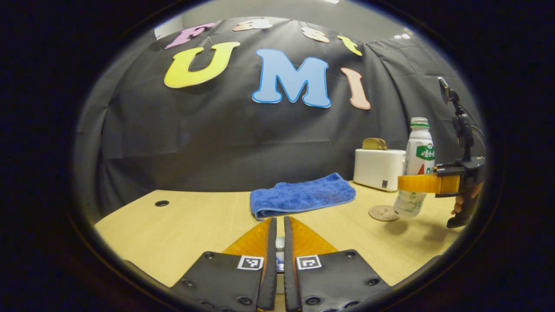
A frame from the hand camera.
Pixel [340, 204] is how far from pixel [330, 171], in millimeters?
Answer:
about 238 mm
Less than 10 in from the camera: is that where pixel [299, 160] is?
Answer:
nope
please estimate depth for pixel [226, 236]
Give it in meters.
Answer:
about 0.233 m
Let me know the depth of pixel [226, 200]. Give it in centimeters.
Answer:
about 42.6 cm
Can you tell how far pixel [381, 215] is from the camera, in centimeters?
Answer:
about 25.5 cm
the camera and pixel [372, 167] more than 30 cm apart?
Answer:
yep
